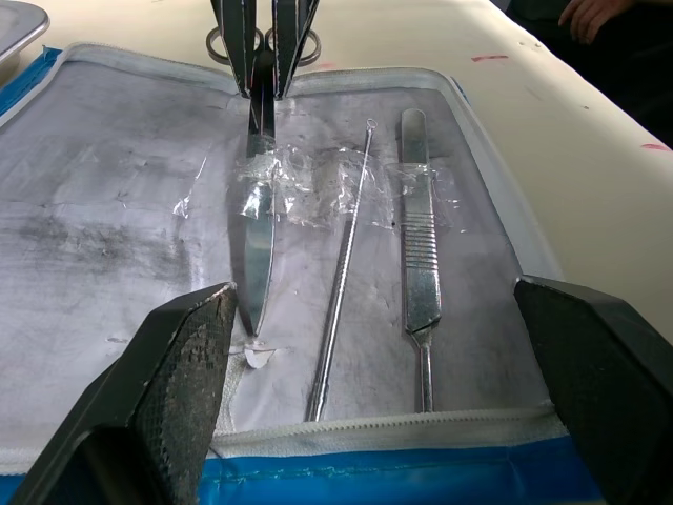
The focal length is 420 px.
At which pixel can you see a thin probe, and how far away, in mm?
(342,283), 100 mm

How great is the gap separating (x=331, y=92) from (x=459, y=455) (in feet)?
0.44

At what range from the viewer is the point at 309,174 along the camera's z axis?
0.407 ft

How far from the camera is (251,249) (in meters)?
0.10

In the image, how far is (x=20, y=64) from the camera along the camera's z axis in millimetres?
181

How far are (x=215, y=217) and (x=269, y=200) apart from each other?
0.62 inches

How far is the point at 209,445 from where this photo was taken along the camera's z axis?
0.07m

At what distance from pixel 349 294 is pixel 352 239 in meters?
0.02

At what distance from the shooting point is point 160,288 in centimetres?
9.8

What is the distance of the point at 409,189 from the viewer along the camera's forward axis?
0.12 meters

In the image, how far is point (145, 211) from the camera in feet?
0.37

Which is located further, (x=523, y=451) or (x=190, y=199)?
(x=190, y=199)

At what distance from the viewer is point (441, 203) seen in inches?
4.56

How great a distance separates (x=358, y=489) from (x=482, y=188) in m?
0.09

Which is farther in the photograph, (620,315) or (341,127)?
(341,127)

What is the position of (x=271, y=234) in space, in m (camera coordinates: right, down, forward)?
(-0.018, -0.004, 0.109)

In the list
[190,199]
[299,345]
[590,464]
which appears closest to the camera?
[590,464]

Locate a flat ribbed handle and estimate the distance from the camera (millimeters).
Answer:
[416,242], 107 millimeters

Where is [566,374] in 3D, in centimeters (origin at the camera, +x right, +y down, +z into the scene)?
(4.2, 2.3, 7.6)
